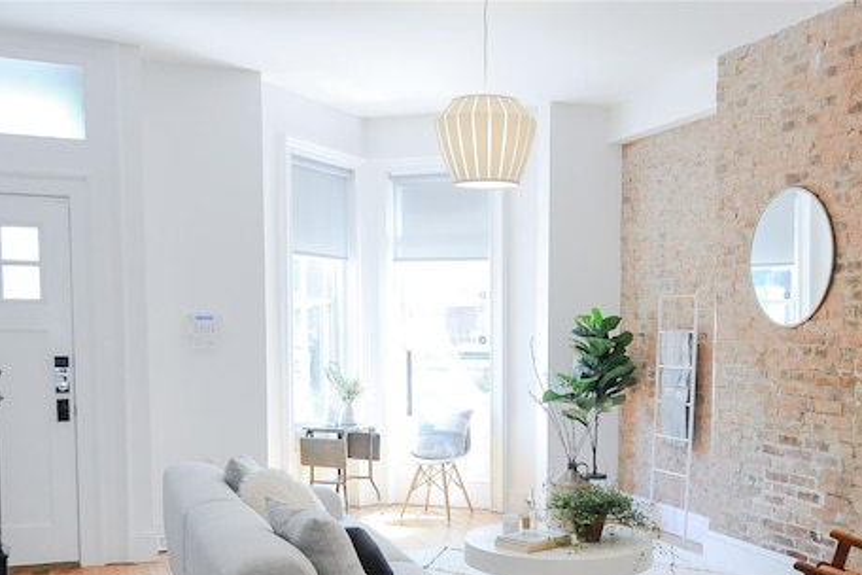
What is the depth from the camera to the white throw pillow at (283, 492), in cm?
372.3
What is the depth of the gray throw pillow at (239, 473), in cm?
389.1
